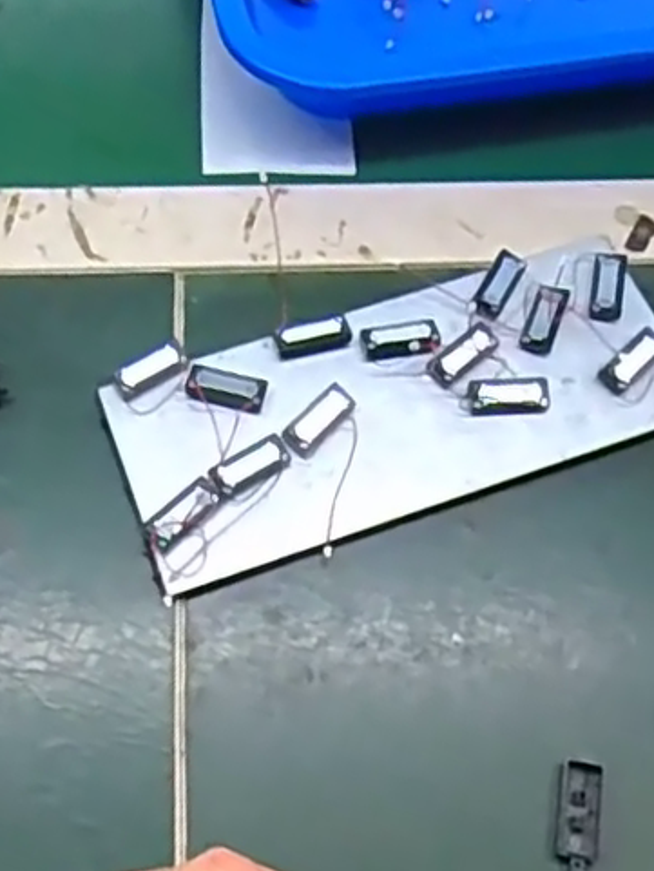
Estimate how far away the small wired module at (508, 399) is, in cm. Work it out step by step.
Endpoints: (466, 398), (549, 394)
True size ≈ 2.9 cm
Apparent size = sqrt((549 - 466)^2 + (398 - 394)^2) = 83 px
Focal length ≈ 1040 px
Depth = focal length * true size / apparent size = 1040 * 2.9 / 83 = 36.3 cm
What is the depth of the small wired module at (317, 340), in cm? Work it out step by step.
Endpoints: (275, 346), (350, 328)
True size ≈ 2.8 cm
Apparent size = sqrt((350 - 275)^2 + (346 - 328)^2) = 77 px
Depth = focal length * true size / apparent size = 1040 * 2.8 / 77 = 37.8 cm
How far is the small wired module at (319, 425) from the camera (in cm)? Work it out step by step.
Endpoints: (289, 449), (347, 392)
True size ≈ 2.8 cm
Apparent size = sqrt((347 - 289)^2 + (449 - 392)^2) = 81 px
Depth = focal length * true size / apparent size = 1040 * 2.8 / 81 = 36.0 cm
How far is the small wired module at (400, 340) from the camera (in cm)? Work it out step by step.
Endpoints: (361, 346), (440, 334)
True size ≈ 2.9 cm
Apparent size = sqrt((440 - 361)^2 + (346 - 334)^2) = 80 px
Depth = focal length * true size / apparent size = 1040 * 2.9 / 80 = 37.7 cm
